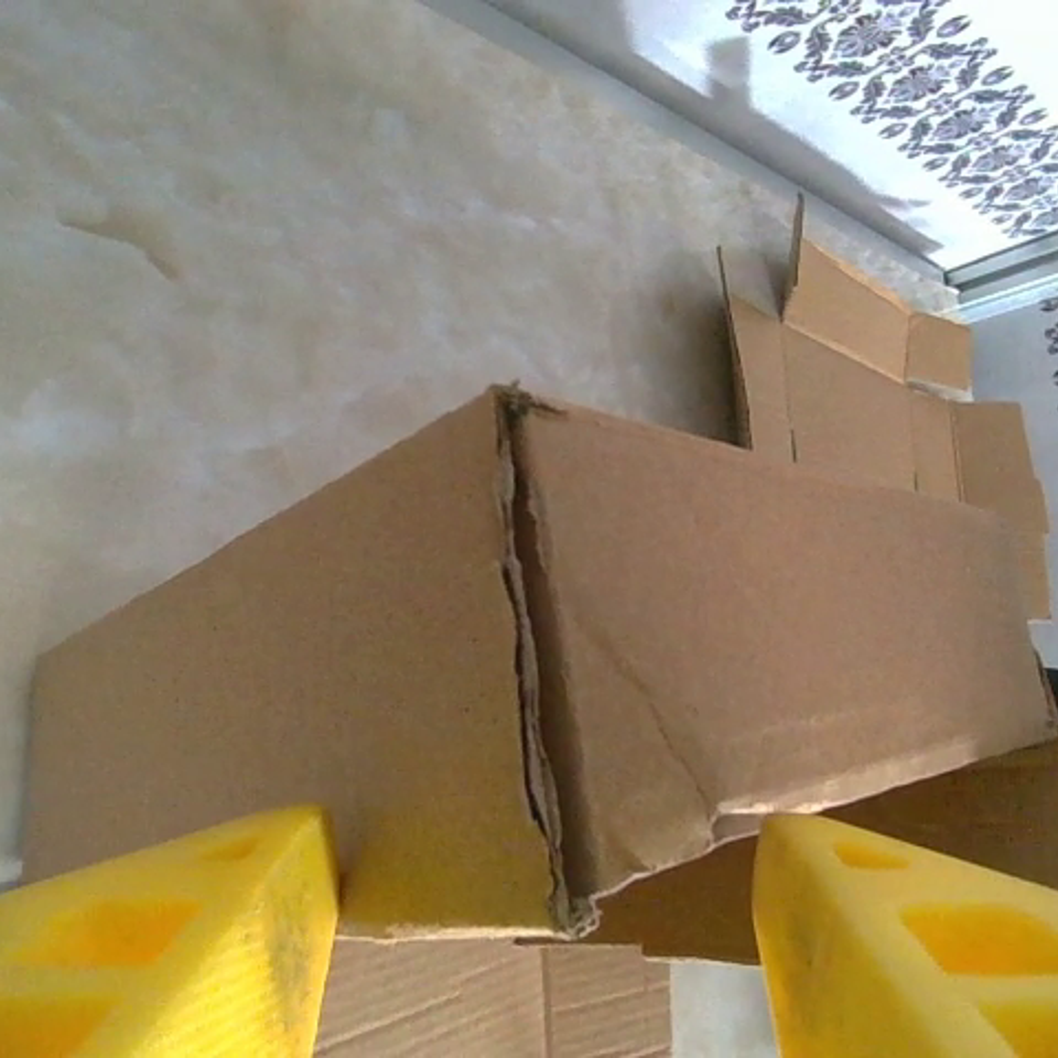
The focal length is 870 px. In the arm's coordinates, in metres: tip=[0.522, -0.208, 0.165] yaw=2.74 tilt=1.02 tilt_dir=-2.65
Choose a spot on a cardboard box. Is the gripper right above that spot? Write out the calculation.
Cardboard box: at (538, 649)
Spot straight below the gripper: (548, 852)
Offset right in the picture ~ -0.009 m
Offset up in the picture ~ 0.021 m
Picture right, in the arm's axes = (cos(yaw), sin(yaw)) = (cos(2.74), sin(2.74)) = (-0.920, 0.391)
Picture up, in the arm's axes = (-sin(yaw), cos(yaw)) = (-0.391, -0.920)
Move = offset right * picture right + offset up * picture up = -0.009 * (-0.920, 0.391) + 0.021 * (-0.391, -0.920) = (0.000, -0.023) m
Goal = tip + move = (0.522, -0.208) + (0.000, -0.023) = (0.522, -0.231) m
Distance to move = sqrt(0.000**2 + (-0.023)**2) = 0.023 m
Lined up (within 0.02 m)? 0.023 >= 0.02, so no
